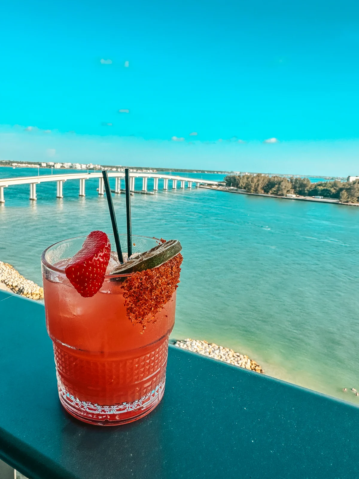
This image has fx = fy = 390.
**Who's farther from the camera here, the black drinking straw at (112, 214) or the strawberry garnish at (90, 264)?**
the black drinking straw

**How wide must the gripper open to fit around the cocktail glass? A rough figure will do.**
~82 mm

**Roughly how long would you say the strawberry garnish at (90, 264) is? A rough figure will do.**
~38 mm

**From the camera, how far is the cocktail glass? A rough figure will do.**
~244 mm

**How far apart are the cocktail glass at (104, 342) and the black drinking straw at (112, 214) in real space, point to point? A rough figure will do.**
~82 mm

